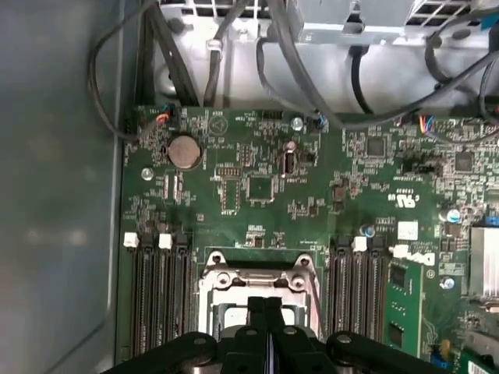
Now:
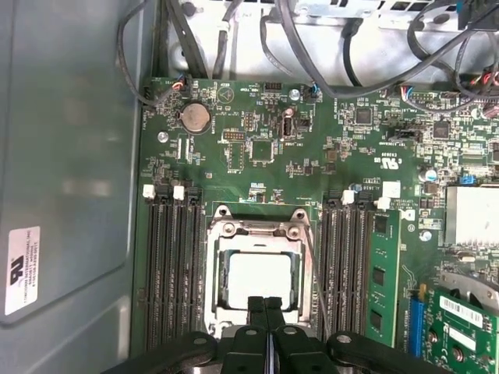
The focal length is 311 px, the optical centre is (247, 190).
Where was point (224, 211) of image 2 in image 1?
[218, 258]
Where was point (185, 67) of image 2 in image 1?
[173, 92]
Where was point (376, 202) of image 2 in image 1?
[391, 249]
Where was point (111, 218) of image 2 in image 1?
[86, 277]
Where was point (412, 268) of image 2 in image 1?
[432, 319]
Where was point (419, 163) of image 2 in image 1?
[439, 200]
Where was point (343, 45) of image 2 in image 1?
[351, 66]
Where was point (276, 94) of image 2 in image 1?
[276, 123]
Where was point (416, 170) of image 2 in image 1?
[436, 208]
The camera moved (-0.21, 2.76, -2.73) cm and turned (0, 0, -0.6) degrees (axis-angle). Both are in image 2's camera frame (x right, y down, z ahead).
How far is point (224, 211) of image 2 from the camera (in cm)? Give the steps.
Match in image 1: (218, 258)
Lens distortion: small
Corrected for the turn = (218, 258) rotated by (0, 0, 0.6) degrees = (217, 258)
Parallax in y = 258 - 211 = 47 px
Pixels from centre = 258 - 190 = 68 px
Depth = (focal length · move down - pixels from centre · move ahead) / parallax = (311 · 2.76 - 68 · (-2.73)) / 47 = (858.36 - (-185.64)) / 47 = 1044 / 47 = 22.2 cm
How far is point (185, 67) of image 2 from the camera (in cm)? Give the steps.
Match in image 1: (173, 92)
Lens distortion: small
Corrected for the turn = (173, 92) rotated by (0, 0, 0.6) degrees = (174, 91)
Parallax in y = 91 - 67 = 24 px
Pixels from centre = 91 - 190 = -99 px
Depth = (focal length · move down - pixels from centre · move ahead) / parallax = (311 · 2.76 - (-99) · (-2.73)) / 24 = (858.36 - 270.27) / 24 = 588.09 / 24 = 24.5 cm
